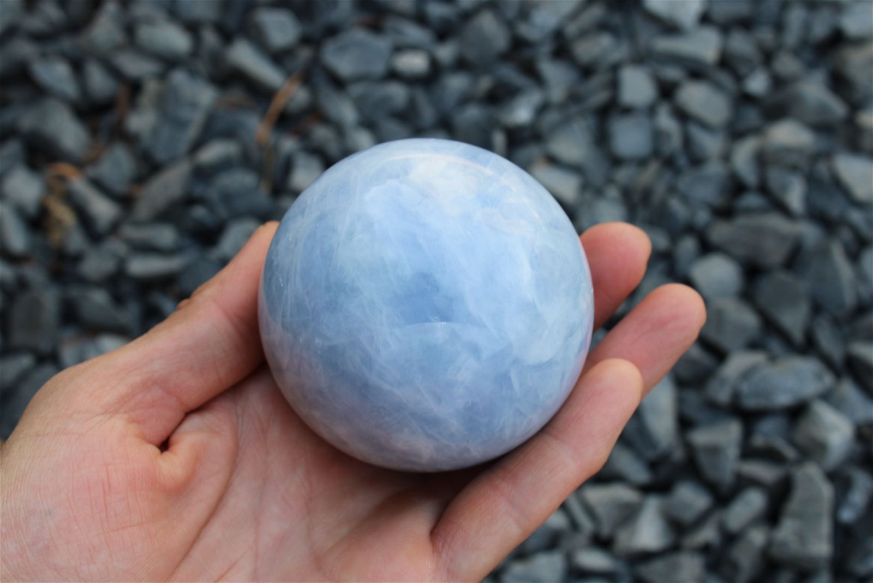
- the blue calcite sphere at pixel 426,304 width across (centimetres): 8.2
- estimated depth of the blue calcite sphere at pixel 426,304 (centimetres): 31.6
